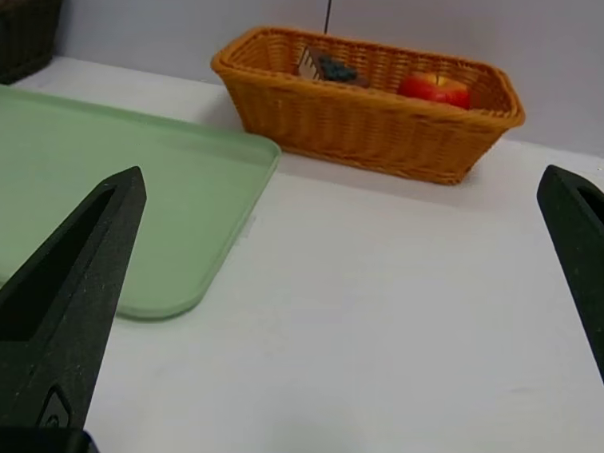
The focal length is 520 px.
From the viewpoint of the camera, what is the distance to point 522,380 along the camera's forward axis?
12.10 inches

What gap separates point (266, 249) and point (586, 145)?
0.465m

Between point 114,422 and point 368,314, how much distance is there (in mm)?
165

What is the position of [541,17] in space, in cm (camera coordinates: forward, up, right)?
(57.1, 23.3, 26.6)

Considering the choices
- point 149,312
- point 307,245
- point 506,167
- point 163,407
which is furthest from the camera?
point 506,167

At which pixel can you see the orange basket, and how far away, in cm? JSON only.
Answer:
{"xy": [371, 122], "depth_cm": 47.4}

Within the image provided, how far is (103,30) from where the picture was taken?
0.672m

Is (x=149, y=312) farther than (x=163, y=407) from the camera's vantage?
Yes

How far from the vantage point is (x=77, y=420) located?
8.9 centimetres

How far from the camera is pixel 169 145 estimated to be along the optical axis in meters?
0.506

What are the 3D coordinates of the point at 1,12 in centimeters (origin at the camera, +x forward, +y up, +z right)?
(52.2, 22.1, -31.1)

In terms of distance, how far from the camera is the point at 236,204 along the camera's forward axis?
43.1 cm

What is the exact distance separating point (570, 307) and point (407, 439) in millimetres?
186

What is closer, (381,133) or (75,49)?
(381,133)

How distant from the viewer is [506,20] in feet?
1.899

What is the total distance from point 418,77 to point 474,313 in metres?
0.271

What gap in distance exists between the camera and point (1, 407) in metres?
0.067

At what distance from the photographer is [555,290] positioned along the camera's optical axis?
15.41 inches
